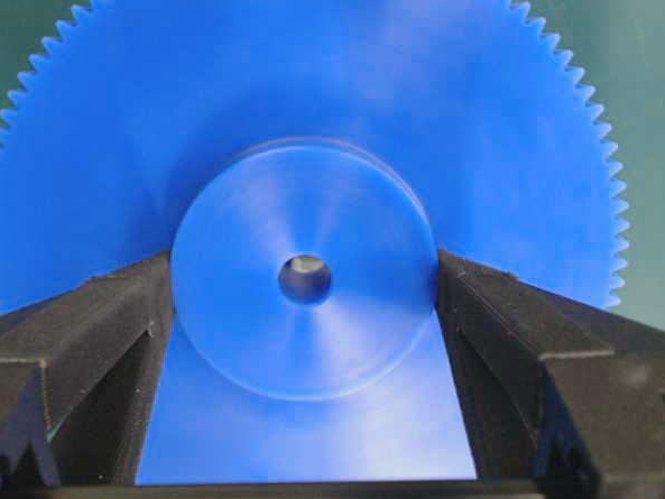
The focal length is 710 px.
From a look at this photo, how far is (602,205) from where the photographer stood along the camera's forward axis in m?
0.178

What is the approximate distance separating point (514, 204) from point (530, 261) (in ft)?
0.051

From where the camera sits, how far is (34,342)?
10.5cm

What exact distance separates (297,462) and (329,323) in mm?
49

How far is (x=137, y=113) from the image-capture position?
0.166 m

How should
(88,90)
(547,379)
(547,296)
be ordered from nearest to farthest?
(547,379), (547,296), (88,90)

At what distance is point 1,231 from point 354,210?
8.7cm

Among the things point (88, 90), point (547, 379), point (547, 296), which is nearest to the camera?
point (547, 379)

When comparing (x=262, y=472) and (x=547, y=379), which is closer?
(x=547, y=379)

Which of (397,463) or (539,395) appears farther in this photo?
(397,463)

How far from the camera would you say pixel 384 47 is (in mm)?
163

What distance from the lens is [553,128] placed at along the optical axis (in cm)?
17.1

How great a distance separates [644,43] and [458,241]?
116 millimetres

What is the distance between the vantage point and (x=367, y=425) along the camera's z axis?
19.2cm

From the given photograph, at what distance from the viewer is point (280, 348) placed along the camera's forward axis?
0.170 metres

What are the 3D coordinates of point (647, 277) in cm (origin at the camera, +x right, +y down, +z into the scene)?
(11.8, 1.0, 26.7)

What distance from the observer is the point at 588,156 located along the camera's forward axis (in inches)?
6.85

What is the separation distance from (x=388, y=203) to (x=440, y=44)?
0.039m

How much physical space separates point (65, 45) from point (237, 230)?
2.25 inches

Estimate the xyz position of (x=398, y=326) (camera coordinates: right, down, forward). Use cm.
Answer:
(1.6, 1.8, 16.9)

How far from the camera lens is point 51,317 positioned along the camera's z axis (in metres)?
0.118

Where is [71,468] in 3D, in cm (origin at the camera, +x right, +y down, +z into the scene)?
(-4.5, 3.8, 12.2)

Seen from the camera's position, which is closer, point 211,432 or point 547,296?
point 547,296
